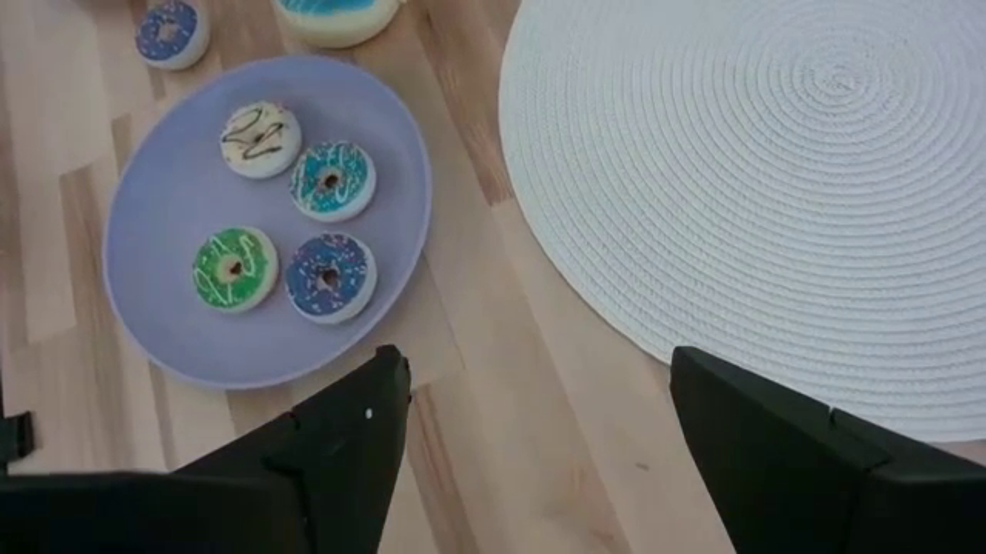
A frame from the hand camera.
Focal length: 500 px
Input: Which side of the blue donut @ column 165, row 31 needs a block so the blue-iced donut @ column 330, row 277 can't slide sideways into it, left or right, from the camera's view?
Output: Right.
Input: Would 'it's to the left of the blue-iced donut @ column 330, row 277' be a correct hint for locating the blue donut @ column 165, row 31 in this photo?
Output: Yes.
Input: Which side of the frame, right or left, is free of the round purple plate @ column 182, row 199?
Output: Right.
